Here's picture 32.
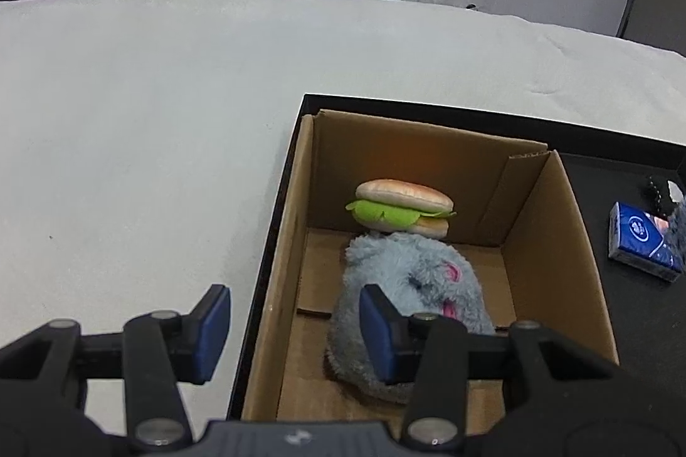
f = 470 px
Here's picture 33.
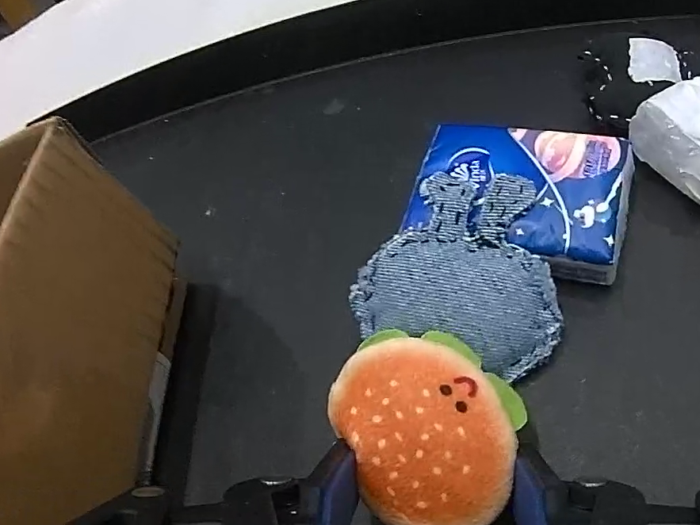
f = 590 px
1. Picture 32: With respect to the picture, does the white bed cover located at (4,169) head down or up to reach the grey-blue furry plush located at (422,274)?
down
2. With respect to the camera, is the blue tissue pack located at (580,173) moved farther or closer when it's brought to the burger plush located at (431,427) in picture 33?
closer
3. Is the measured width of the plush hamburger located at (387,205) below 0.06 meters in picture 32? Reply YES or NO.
YES
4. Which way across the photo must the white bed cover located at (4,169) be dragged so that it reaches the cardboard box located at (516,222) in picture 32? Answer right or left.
right
